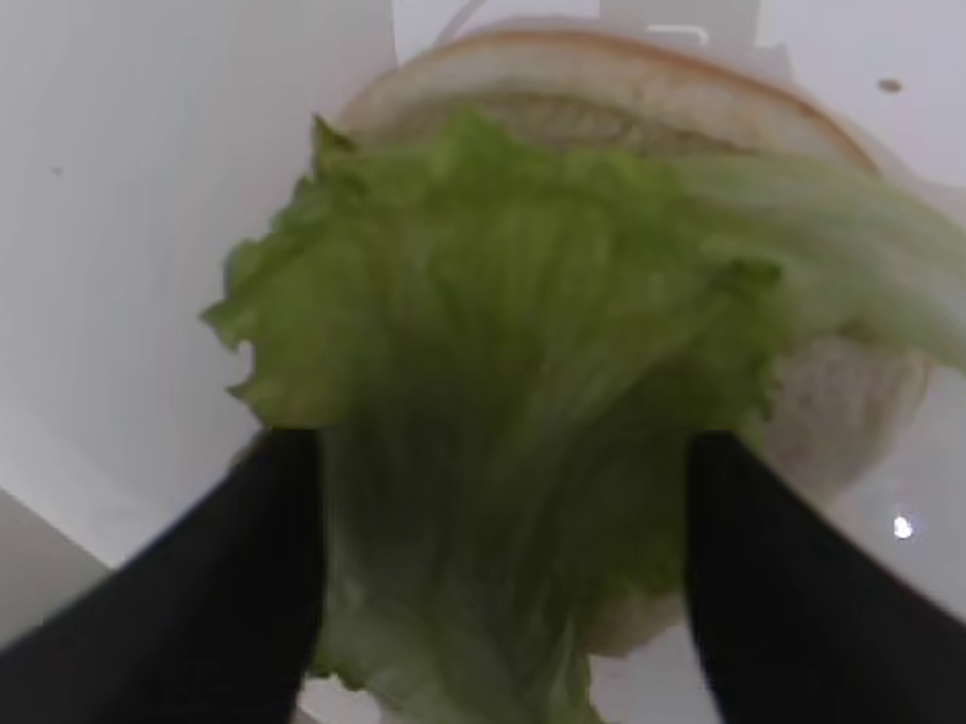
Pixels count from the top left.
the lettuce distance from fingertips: 2.8 cm
